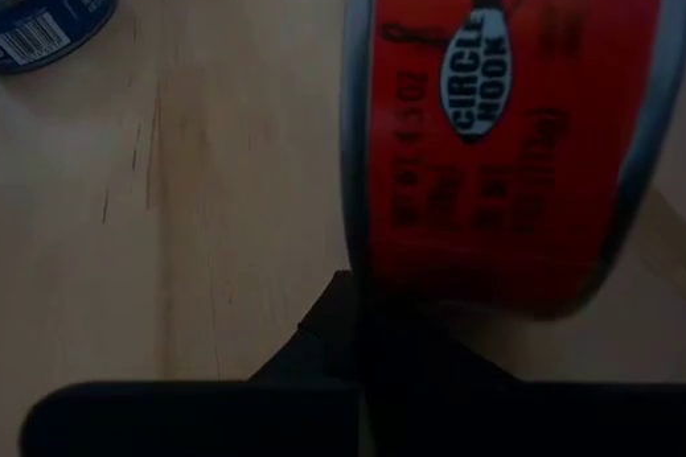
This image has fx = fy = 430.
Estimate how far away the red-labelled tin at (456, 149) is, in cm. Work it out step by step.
Real size ≈ 4.4 cm
Edge pixels: (341, 149), (660, 149)
Apparent size = 660 − 341 = 319 px
Depth = focal length × real size / apparent size = 430 × 4.4 / 319 = 5.9 cm
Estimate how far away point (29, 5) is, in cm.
19.7
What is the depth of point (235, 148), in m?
0.147
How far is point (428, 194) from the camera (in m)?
0.065
